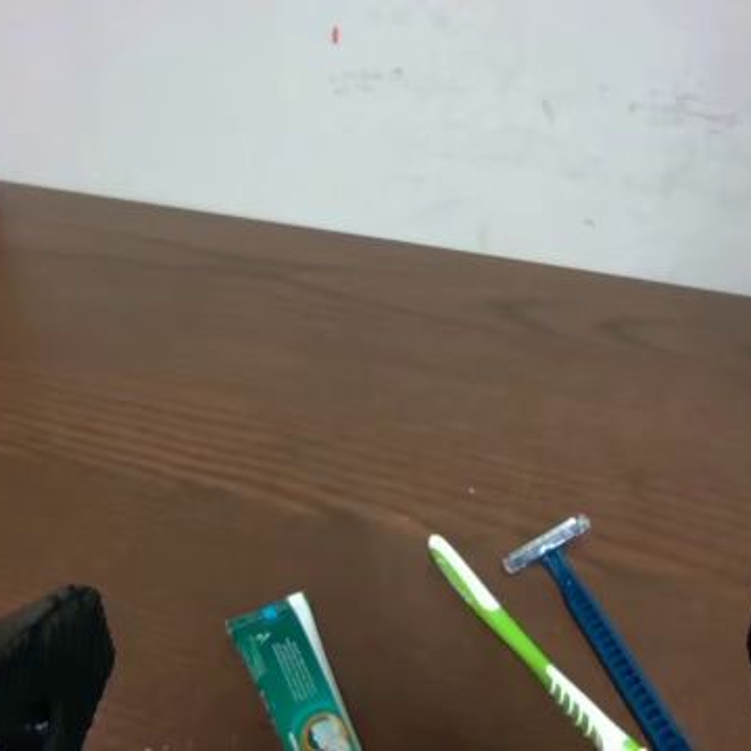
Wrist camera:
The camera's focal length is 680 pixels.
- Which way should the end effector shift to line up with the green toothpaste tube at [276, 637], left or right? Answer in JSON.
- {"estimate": "left"}
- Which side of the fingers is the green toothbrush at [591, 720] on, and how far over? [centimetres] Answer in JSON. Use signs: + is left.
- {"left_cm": -6.5}
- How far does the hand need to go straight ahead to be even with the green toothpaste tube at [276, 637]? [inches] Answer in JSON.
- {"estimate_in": 4.8}
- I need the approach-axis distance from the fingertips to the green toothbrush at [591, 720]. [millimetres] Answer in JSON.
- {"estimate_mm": 94}
